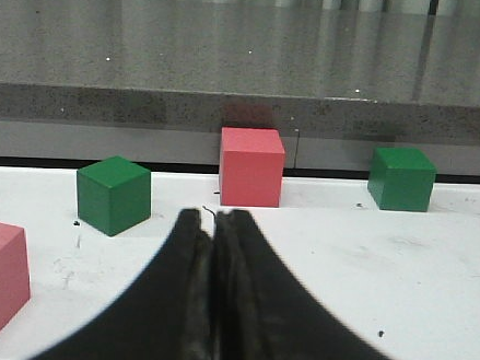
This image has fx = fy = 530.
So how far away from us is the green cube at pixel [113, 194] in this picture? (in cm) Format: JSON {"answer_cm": 45.7}
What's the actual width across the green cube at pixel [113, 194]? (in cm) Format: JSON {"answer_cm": 6.5}
